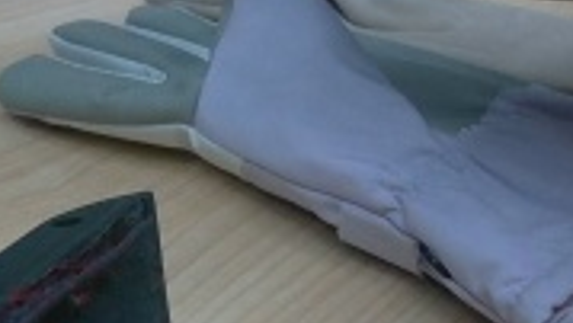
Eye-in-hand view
I need to know which of the spot at pixel (171, 30) and the spot at pixel (257, 222) is farther from the camera. -> the spot at pixel (171, 30)
I need to know which of the lilac glove located at (404, 151) and the spot at pixel (104, 139) is farther from the camera. -> the spot at pixel (104, 139)
I need to know which of the spot at pixel (420, 219) and the spot at pixel (232, 30) is farther from the camera. -> the spot at pixel (232, 30)
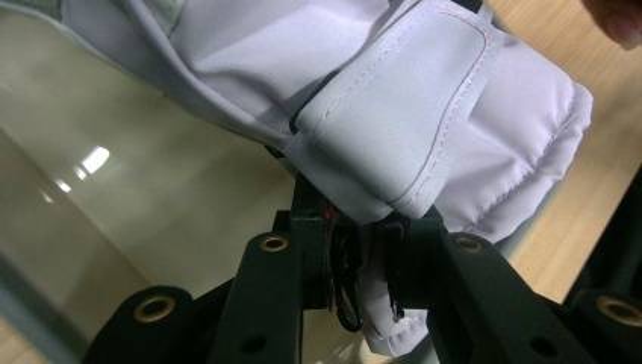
I need to know which of the cuff located at (455, 129) and the spot at pixel (99, 269) is farther from the camera. -> the spot at pixel (99, 269)
I need to know which of the container floor located at (137, 188) and the spot at pixel (338, 251) is farther from the camera. -> the container floor located at (137, 188)
I need to know which of the spot at pixel (515, 196) and the spot at pixel (268, 190) is farther from the camera. -> the spot at pixel (268, 190)
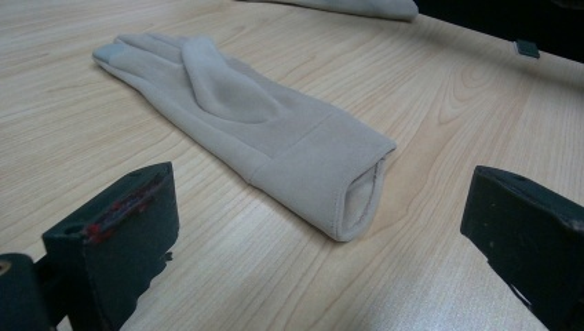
I need to know which of the spot at pixel (362, 32) and the spot at pixel (3, 159) is farther from the camera. -> the spot at pixel (362, 32)
I need to know which of the spot at pixel (81, 171) and the spot at pixel (212, 62) is farther from the camera. -> the spot at pixel (212, 62)
I need to know which of the spot at pixel (546, 79) and the cuff located at (358, 200) is farther from the camera. -> the spot at pixel (546, 79)
